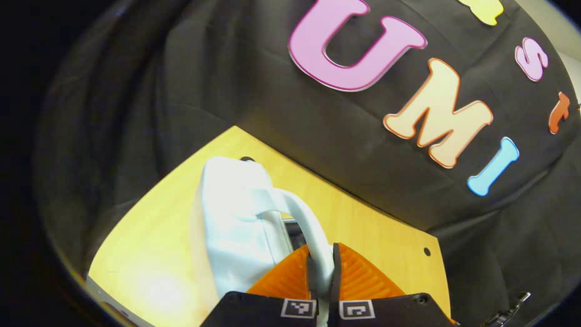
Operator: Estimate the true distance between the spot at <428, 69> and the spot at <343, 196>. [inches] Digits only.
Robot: 21.8
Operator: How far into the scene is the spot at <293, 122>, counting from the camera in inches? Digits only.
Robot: 24.0
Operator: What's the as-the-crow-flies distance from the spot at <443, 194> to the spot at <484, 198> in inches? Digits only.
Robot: 8.0
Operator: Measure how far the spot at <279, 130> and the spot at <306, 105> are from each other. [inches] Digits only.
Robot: 5.7
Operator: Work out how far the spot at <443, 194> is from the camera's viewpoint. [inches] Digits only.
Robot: 21.8
